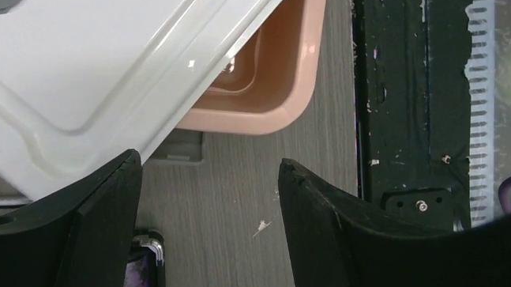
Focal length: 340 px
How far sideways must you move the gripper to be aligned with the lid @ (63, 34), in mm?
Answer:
70 left
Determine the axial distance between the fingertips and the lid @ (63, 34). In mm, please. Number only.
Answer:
56
